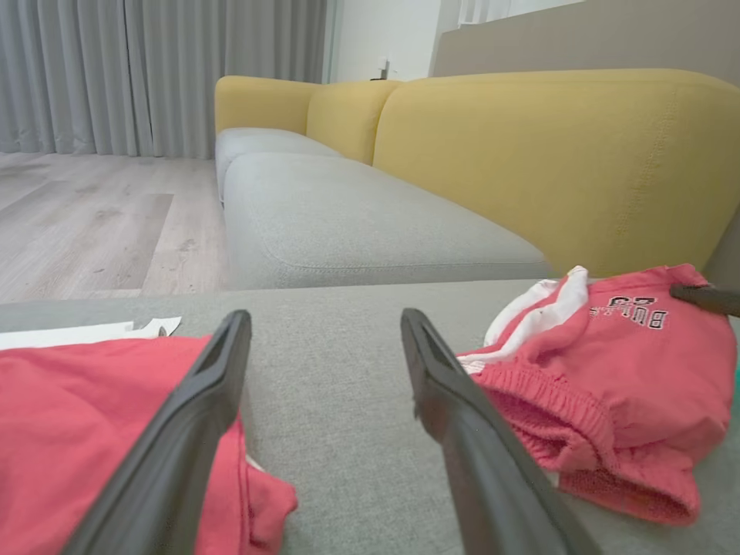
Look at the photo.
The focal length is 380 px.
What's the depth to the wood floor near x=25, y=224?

135 centimeters

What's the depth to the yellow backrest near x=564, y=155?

78 centimeters

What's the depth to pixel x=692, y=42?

85 centimeters

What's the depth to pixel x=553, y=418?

19 centimeters

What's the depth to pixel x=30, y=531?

11 centimeters

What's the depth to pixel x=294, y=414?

21 centimeters

